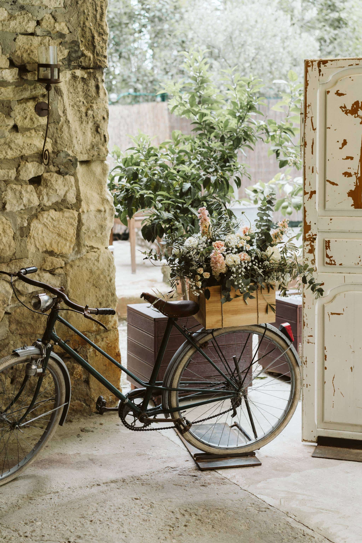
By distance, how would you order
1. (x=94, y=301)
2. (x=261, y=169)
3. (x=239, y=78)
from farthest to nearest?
1. (x=261, y=169)
2. (x=239, y=78)
3. (x=94, y=301)

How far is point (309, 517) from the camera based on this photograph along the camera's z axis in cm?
204

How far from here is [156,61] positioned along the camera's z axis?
39.7 ft

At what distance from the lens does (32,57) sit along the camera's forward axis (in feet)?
8.57

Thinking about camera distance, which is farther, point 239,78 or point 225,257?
point 239,78

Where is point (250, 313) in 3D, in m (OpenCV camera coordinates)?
(0.32, 0.19, 2.40)

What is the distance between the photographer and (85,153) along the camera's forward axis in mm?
2840

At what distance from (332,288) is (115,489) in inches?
53.5

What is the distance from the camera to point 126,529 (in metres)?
1.98

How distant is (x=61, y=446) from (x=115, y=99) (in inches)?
394

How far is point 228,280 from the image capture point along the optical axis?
228 cm

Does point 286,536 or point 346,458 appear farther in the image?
point 346,458

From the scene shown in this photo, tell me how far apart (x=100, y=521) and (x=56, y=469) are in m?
0.48

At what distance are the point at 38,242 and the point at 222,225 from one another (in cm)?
101

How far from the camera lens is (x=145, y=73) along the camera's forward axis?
476 inches

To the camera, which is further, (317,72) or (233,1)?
(233,1)

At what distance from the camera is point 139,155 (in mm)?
3502

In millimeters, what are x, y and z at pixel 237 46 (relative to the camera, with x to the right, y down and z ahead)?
(1274, -5101, 11930)

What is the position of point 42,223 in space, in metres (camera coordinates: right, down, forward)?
(-0.73, -0.25, 2.77)

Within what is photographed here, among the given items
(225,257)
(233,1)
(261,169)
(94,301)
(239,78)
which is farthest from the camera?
(233,1)

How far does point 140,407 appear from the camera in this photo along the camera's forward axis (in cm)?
243

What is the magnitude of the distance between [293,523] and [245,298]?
910mm

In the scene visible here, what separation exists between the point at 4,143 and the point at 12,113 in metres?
0.15
